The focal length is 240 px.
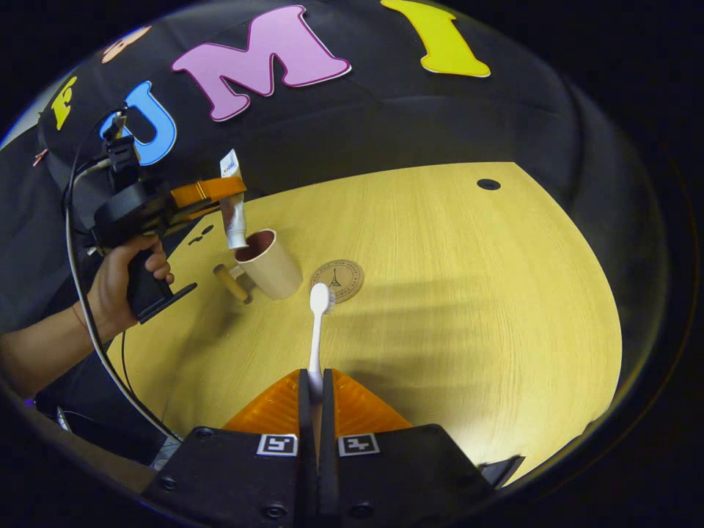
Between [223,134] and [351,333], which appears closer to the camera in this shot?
[351,333]

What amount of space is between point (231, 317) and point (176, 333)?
15.6 cm

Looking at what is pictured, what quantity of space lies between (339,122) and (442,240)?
0.388 meters

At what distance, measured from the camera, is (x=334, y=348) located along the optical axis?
28.2 cm

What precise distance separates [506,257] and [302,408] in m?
0.340

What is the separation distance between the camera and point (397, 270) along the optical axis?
1.145ft

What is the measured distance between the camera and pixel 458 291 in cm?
28.9

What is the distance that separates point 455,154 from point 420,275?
1.416 feet

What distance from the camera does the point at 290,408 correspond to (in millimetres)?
88

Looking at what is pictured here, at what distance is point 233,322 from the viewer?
36.0 cm

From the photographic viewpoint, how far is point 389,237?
16.18 inches

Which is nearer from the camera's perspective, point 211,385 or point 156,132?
point 211,385

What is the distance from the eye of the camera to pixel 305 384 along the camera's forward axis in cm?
11.2

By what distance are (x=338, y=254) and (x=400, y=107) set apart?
415 millimetres

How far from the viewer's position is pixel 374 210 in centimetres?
48.9

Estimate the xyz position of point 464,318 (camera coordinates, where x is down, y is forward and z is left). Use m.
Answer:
(0.072, 0.258, -0.140)

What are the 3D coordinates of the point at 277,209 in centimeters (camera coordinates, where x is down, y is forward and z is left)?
(-18.1, 64.0, 21.0)

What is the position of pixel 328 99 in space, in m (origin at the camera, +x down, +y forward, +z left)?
(-0.422, 0.410, 0.029)

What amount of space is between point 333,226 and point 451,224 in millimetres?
237

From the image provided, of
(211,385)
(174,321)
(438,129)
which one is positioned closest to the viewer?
(211,385)

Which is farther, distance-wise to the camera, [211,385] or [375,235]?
[375,235]

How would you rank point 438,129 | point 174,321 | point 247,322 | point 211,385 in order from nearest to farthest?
point 211,385, point 247,322, point 174,321, point 438,129

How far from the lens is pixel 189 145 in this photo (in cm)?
46.7
